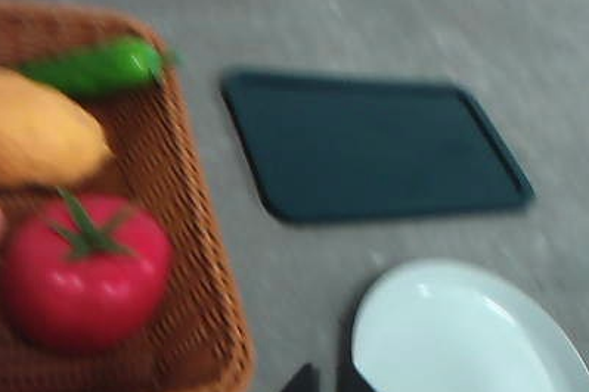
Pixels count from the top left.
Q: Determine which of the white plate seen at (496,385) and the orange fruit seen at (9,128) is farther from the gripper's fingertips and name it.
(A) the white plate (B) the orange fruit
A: (A)
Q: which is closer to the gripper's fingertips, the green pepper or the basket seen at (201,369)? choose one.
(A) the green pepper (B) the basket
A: (B)
